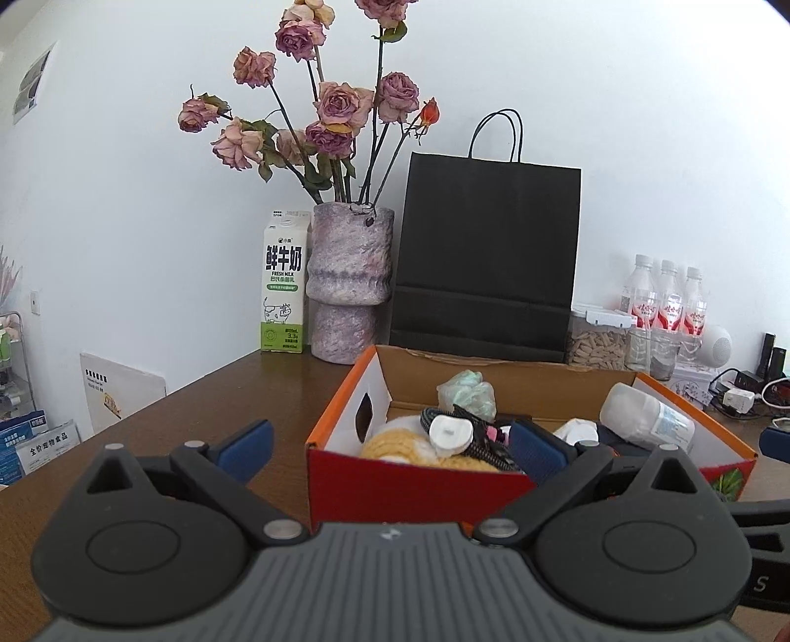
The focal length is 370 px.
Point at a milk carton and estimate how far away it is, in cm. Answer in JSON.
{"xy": [286, 235], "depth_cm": 56.2}
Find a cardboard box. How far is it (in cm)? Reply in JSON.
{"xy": [399, 380], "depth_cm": 41.2}
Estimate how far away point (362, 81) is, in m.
0.577
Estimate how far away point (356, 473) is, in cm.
18.5
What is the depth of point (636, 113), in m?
0.490
